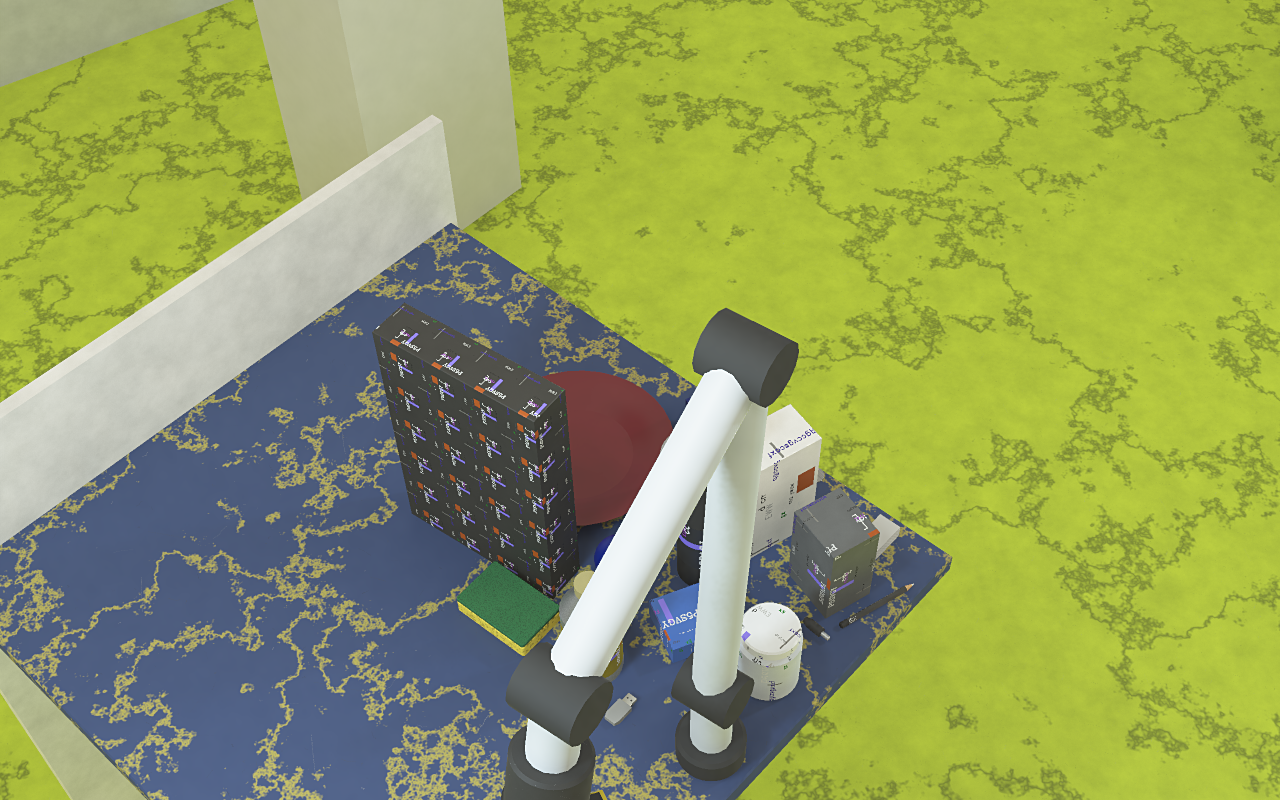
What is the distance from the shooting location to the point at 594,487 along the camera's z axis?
189.6 centimetres

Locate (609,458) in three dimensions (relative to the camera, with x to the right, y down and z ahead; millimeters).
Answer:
(-37, 72, 1924)

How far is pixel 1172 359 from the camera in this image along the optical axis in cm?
309.6

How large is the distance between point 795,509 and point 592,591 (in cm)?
63.9

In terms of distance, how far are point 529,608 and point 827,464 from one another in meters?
1.278

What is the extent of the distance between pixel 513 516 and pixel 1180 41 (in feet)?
8.720

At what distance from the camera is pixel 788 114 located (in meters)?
3.591

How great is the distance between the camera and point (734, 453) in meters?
1.279

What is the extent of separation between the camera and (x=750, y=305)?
10.529 ft

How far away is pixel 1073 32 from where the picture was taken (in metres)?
3.767

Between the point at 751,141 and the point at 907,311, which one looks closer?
the point at 907,311

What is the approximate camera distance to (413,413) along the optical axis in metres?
1.700

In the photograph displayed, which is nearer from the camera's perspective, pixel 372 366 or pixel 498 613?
pixel 498 613

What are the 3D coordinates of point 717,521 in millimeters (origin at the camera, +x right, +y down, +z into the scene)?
(67, 104, 1349)

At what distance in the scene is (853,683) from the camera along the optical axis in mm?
2645

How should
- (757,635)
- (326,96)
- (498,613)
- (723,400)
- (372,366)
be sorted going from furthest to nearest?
(326,96)
(372,366)
(498,613)
(757,635)
(723,400)

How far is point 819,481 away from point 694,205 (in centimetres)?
159.4
